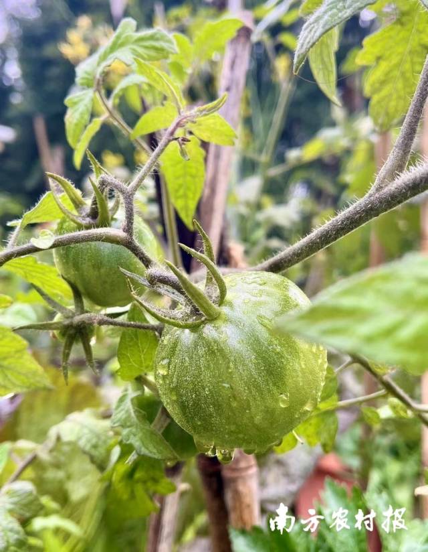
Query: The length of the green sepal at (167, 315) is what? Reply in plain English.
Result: It measures roughly 0.024 metres.
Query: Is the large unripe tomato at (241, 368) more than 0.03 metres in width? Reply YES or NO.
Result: YES
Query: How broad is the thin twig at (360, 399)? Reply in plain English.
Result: It measures about 0.003 metres.
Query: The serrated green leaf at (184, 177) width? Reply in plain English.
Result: I'd estimate 0.019 metres.
